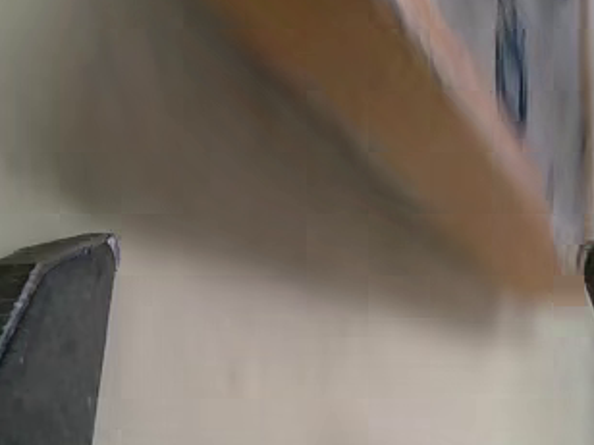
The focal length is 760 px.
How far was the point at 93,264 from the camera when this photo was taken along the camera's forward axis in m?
0.09

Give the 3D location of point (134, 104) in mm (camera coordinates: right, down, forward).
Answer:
(-25, -18, 117)

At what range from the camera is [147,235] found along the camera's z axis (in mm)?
118

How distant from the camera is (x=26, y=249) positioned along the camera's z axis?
0.10m

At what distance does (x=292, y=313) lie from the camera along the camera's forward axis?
152 mm

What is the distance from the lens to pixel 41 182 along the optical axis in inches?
4.16

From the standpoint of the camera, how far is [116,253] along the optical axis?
4.20 inches

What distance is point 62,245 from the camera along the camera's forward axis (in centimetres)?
9.0

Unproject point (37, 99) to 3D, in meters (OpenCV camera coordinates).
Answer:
(-0.036, -0.017, 0.106)

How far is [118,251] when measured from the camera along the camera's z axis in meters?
0.11

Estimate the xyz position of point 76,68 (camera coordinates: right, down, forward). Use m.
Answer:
(-0.032, -0.022, 0.110)

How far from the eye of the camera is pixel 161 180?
12.1cm
